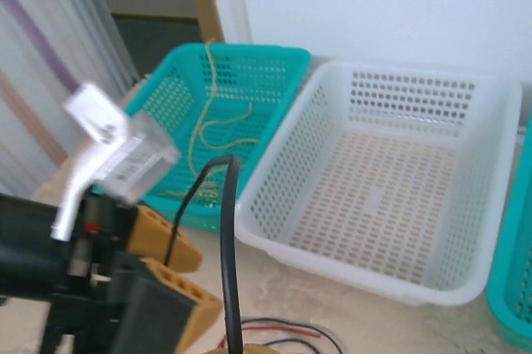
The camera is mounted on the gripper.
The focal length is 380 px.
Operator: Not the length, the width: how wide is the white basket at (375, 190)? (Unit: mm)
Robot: 266 mm.
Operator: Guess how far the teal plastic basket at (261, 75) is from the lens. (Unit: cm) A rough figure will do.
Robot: 67 cm.
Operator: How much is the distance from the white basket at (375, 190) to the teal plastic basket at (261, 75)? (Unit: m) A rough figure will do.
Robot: 0.29 m.
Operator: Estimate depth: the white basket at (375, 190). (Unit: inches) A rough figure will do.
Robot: 21 in.
